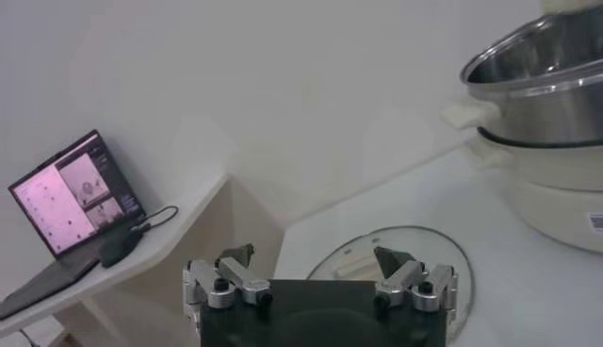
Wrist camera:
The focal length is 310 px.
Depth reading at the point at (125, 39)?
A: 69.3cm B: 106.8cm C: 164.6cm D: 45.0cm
A
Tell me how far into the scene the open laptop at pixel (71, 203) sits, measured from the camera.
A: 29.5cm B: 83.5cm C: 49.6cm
B
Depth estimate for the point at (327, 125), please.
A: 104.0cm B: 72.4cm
B
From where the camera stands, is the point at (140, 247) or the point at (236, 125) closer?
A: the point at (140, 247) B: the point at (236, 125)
A
